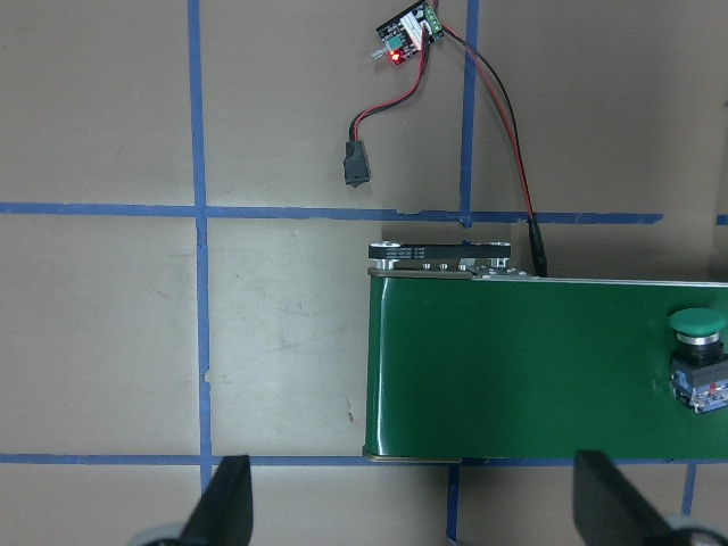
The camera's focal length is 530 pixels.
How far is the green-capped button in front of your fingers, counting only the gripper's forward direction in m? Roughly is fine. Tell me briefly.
It's 0.26 m.
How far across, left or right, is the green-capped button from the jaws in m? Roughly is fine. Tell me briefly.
0.25 m to the right, more or less.
